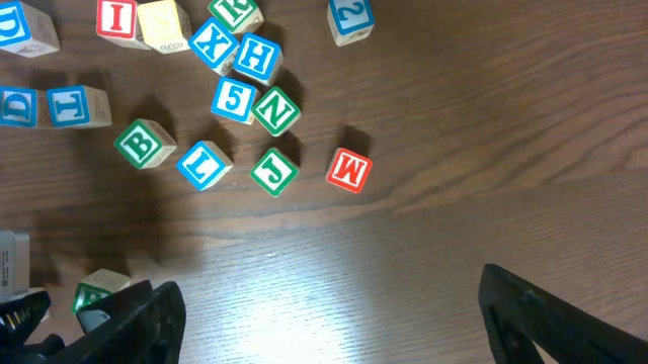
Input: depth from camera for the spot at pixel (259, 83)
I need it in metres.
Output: 0.289
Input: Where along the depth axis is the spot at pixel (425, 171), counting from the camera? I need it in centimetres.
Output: 30.4
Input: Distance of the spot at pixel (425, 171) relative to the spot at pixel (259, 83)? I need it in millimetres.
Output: 170
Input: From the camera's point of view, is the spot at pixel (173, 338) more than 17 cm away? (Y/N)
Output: N
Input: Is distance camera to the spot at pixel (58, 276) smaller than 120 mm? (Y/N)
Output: N
